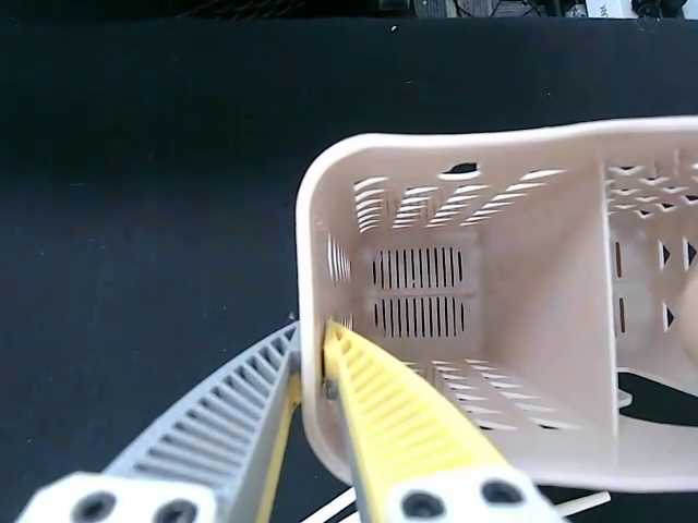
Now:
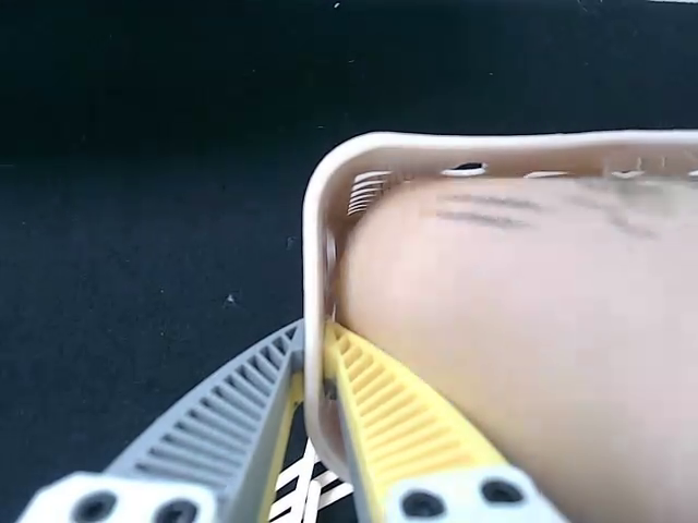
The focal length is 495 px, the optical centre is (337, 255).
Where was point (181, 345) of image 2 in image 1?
hidden
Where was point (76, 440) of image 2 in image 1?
hidden
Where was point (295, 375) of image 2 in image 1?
on the gripper
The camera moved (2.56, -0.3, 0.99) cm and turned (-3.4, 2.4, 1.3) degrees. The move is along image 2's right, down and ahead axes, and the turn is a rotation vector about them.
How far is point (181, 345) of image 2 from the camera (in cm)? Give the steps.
In image 1: hidden, so can't triangulate
Depth ~ 26.5 cm
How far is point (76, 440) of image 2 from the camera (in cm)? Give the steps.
In image 1: hidden, so can't triangulate
Depth ~ 26.1 cm
